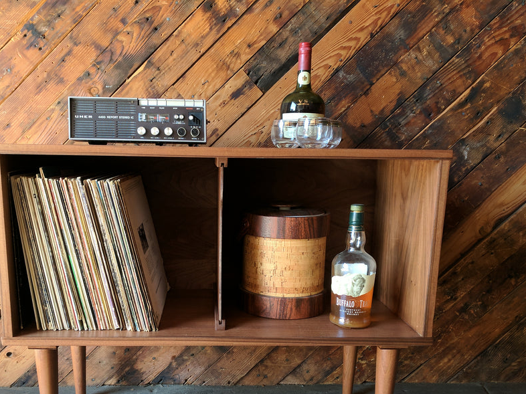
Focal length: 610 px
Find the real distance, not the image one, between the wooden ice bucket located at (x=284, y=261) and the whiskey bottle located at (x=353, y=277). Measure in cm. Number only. 14.6
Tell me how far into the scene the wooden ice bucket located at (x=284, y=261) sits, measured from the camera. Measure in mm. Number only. 1305
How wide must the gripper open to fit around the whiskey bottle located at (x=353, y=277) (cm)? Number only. 8.6
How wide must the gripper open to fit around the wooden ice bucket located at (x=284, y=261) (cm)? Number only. 17.5
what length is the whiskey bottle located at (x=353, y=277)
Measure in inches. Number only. 10.2
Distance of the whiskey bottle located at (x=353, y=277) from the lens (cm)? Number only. 126.9
